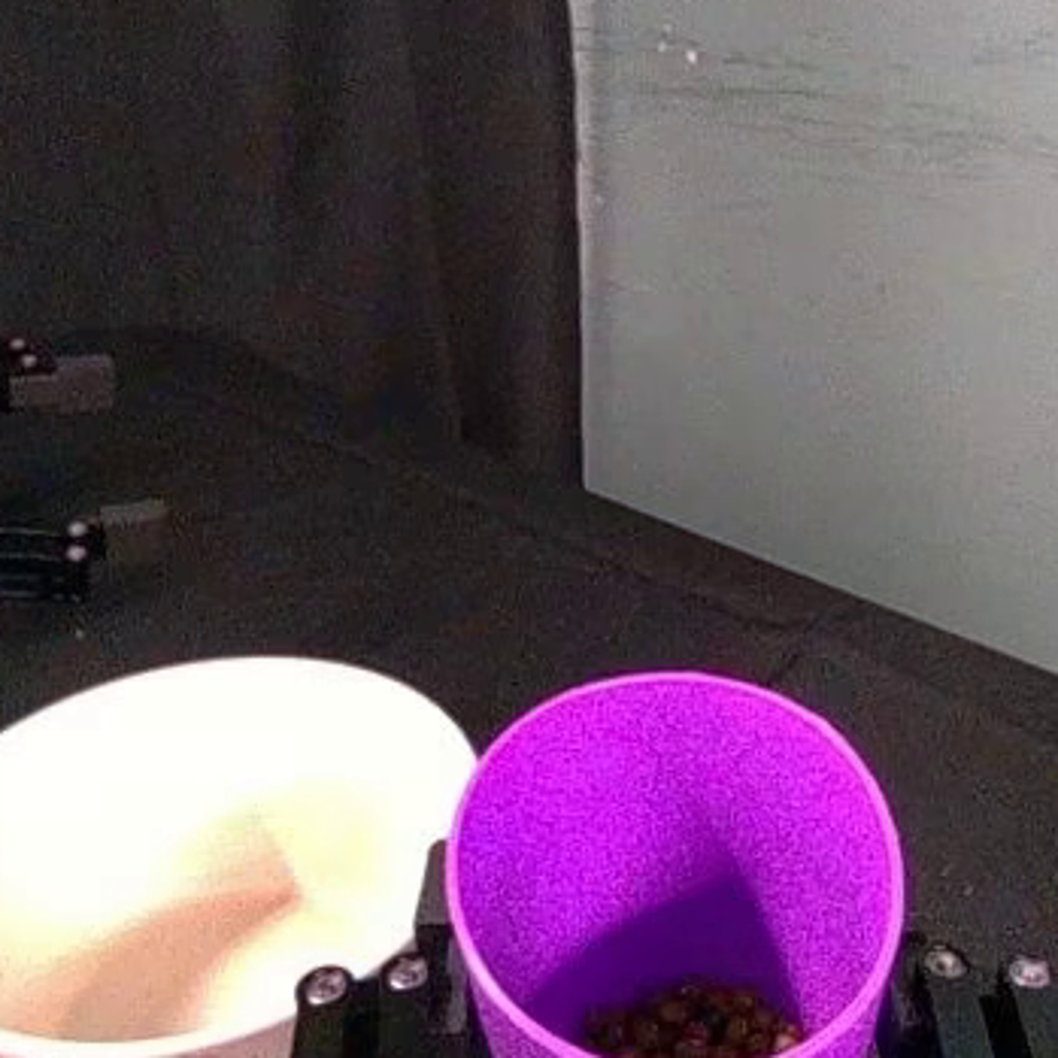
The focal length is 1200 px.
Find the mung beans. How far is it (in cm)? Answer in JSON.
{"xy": [692, 1029], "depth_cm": 16.6}
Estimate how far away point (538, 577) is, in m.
0.530
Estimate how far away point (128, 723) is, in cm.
32.5
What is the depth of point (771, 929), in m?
0.165
